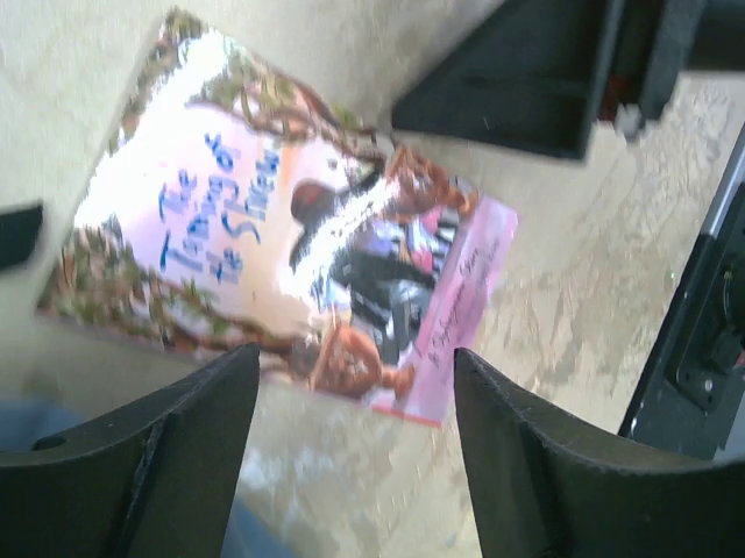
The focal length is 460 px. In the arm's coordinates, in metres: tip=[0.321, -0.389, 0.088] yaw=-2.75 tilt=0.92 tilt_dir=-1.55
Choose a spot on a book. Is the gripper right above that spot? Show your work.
Book: pixel (247, 215)
Spot straight below the gripper: (292, 333)
Error right in the picture ≈ -0.022 m
Error up in the picture ≈ 0.054 m
Picture right, in the arm's axes = (cos(yaw), sin(yaw)) = (cos(-2.75), sin(-2.75)) = (-0.924, -0.382)
Picture up, in the arm's axes = (-sin(yaw), cos(yaw)) = (0.382, -0.924)
Move = error right * picture right + error up * picture up = -0.022 * (-0.924, -0.382) + 0.054 * (0.382, -0.924) = (0.041, -0.041) m
Goal = tip + move = (0.321, -0.389) + (0.041, -0.041) = (0.362, -0.430) m
Length of the move = sqrt(0.041^2 + (-0.041)^2) = 0.058 m
Lined up (within 0.02 m)? 0.058 >= 0.02, so no
